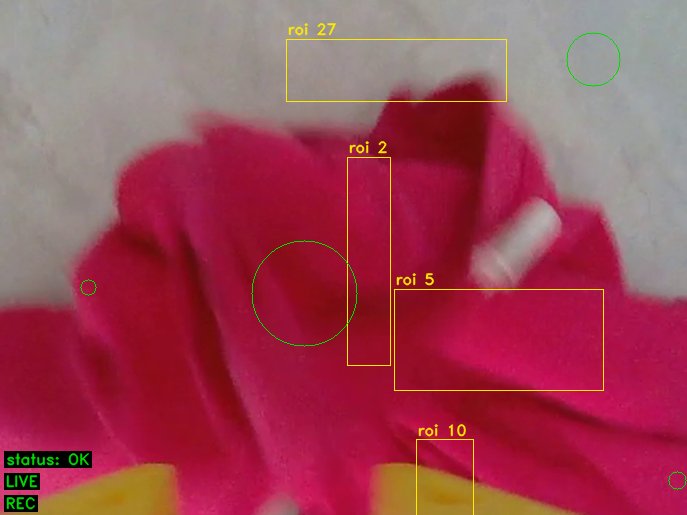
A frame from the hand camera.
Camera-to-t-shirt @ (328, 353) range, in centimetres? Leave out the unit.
22.3
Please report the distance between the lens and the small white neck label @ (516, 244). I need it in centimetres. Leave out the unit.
23.7
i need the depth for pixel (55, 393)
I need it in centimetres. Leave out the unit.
19.3
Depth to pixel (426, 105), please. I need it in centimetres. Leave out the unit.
25.7
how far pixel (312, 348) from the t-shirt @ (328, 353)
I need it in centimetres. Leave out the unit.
0.6
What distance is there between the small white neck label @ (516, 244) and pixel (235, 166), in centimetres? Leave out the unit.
10.5
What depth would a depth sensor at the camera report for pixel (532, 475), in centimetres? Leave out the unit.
23.7
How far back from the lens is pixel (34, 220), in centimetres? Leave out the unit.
21.8
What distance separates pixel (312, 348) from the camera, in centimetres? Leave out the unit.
22.0
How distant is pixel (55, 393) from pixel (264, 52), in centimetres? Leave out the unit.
14.6
